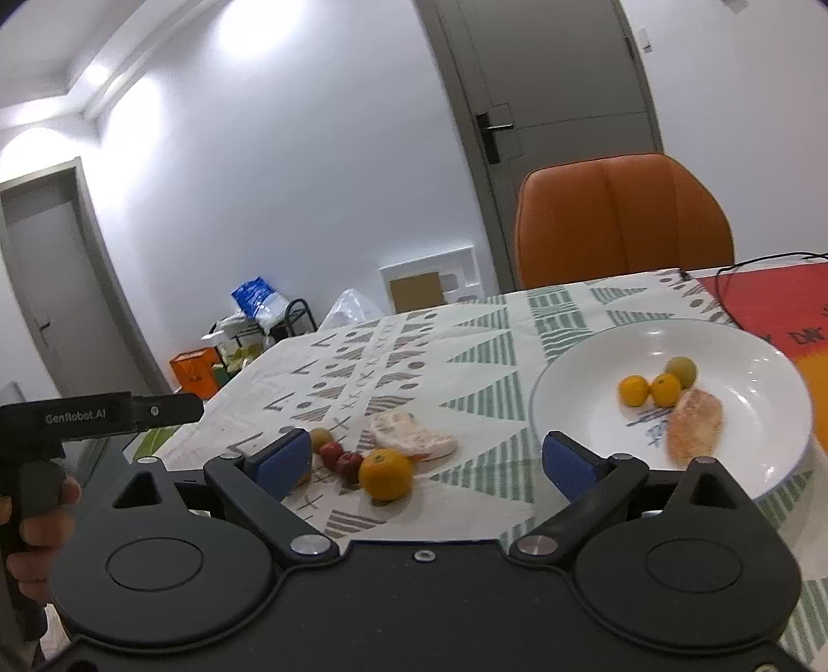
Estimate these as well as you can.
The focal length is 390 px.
How should the yellow-green fruit near (682,367) be displaced, using the camera's left/right, up/down and forward/back directions, so that it sits where the white plate near (605,432) is? I need it in cm. Answer: Left: 7 cm; down: 5 cm; forward: 0 cm.
Quick check: is the small orange near (386,472) less than 2 cm wide? Answer: No.
Taking the small orange near (386,472) as the fixed target, in which direction, right or left, must the white plate near (605,432) travel within the frame? Answer: Left.
In image coordinates, must the yellow-green fruit near (682,367) move up or down to reach the small orange near (386,472)? Answer: Down.
